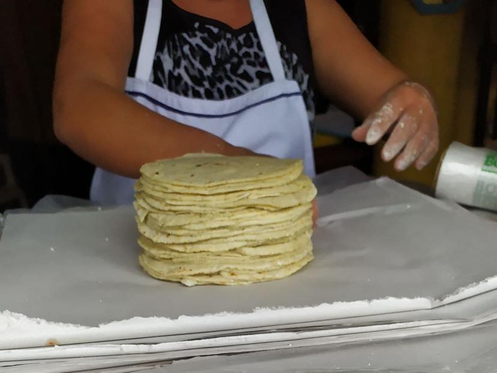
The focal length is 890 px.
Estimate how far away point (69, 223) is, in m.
0.937
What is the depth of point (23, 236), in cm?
89.6
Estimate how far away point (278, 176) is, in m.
0.801
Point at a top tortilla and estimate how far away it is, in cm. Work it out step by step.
Pixel: (221, 171)
Edges: (142, 172), (302, 169)
Span in pixels = √((302 − 142)² + (172 − 169)²) = 160 px
Physical span ≈ 14.5 cm
Distance from the camera = focal length × physical span ÷ span in pixels = 890 × 14.5 ÷ 160 = 80.7 cm
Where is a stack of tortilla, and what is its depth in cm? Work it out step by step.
Pixel: (224, 218)
Edges: (136, 220), (311, 217)
Span in pixels = √((311 − 136)² + (220 − 217)²) = 175 px
Physical span ≈ 15.5 cm
Distance from the camera = focal length × physical span ÷ span in pixels = 890 × 15.5 ÷ 175 = 78.8 cm
